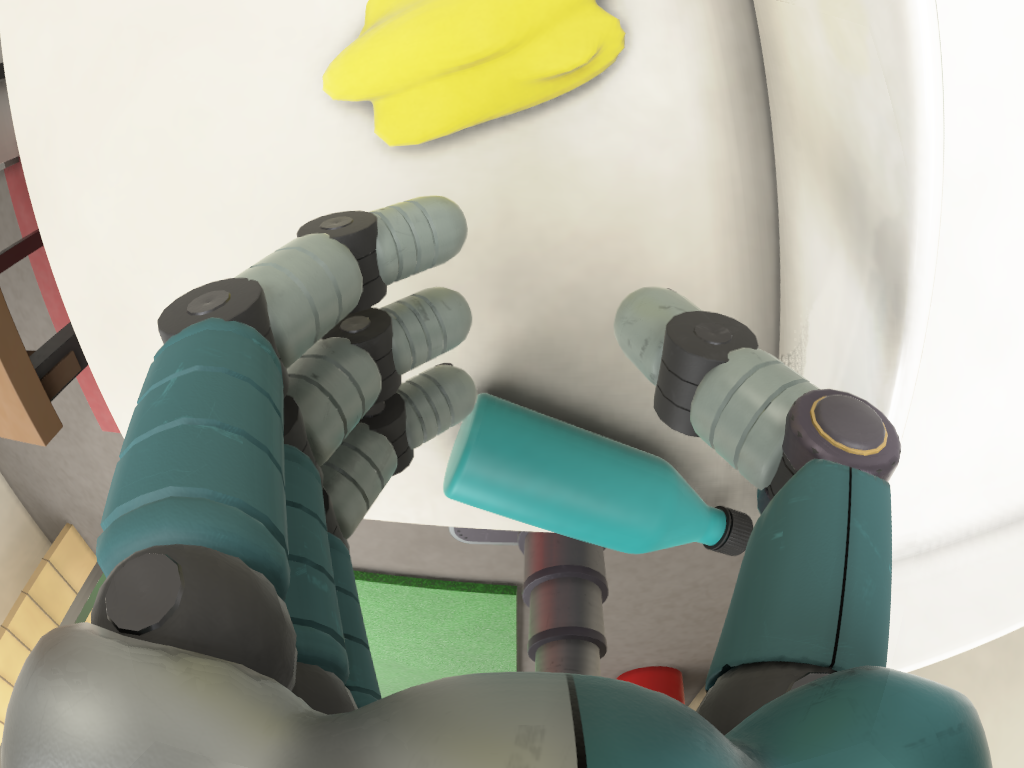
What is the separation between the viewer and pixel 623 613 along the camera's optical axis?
2.030m

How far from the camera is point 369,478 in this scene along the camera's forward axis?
17.7 cm

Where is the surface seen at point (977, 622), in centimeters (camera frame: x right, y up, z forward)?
(39.7, -20.3, 29.2)

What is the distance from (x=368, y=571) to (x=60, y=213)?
194.6cm

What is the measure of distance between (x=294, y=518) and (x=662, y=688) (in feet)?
8.854

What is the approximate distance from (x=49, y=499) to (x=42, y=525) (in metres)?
0.493

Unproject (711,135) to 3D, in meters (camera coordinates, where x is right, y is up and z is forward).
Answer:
(0.097, 0.121, 0.226)

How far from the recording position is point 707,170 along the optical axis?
236 millimetres

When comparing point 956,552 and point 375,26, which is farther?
point 956,552

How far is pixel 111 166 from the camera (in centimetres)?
24.7

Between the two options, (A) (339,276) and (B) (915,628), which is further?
(B) (915,628)

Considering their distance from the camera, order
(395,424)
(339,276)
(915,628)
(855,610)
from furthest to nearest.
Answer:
(915,628)
(395,424)
(339,276)
(855,610)

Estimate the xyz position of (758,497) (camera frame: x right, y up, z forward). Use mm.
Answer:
(74, -34, 143)

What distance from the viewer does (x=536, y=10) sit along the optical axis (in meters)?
0.182

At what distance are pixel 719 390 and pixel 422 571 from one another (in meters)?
1.979

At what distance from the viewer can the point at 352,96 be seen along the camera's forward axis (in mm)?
210

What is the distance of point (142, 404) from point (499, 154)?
0.207 m

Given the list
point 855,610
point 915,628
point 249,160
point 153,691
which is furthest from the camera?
point 915,628

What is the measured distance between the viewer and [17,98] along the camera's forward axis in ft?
0.695

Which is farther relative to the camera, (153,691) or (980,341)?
(980,341)

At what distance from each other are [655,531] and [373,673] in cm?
21.3

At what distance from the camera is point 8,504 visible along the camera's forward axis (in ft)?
6.838

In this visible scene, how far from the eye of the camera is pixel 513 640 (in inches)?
83.44
